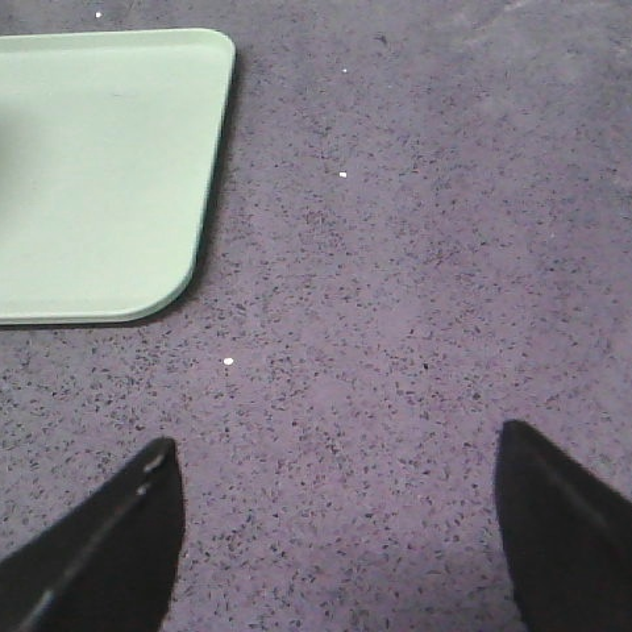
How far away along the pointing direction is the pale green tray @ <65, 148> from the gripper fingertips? 0.326 metres
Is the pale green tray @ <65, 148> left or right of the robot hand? Left
